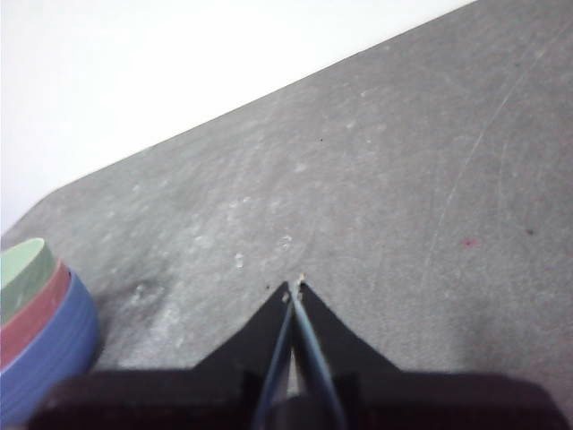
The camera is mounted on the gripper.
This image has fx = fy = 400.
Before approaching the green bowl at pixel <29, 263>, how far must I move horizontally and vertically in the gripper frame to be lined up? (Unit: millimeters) left: 198 mm / down: 73 mm
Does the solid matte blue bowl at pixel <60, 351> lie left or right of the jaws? left
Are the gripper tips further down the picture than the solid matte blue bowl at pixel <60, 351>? no
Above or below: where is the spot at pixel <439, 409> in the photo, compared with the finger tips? below
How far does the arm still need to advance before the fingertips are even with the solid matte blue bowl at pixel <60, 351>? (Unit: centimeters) 14.0 cm
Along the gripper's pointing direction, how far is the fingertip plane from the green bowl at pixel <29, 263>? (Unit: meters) 0.155 m
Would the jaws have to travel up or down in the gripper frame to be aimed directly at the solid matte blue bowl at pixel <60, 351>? down
